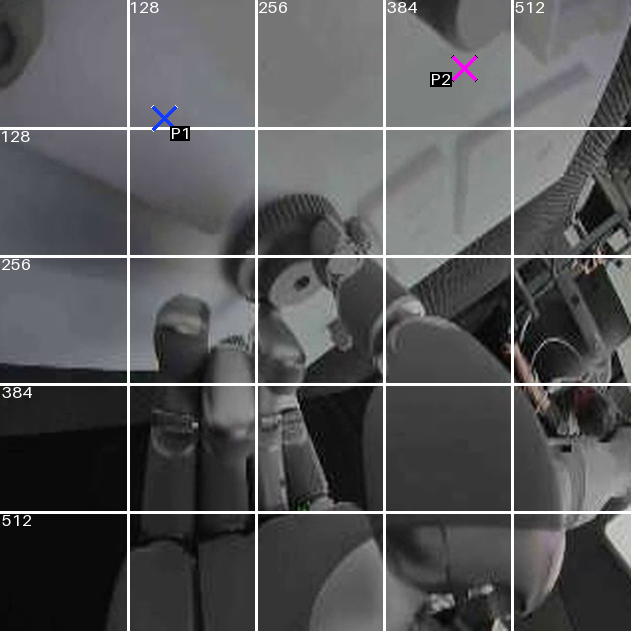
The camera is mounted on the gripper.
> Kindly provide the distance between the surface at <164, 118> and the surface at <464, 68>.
11.2cm
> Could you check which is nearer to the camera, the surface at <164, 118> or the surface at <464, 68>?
the surface at <164, 118>
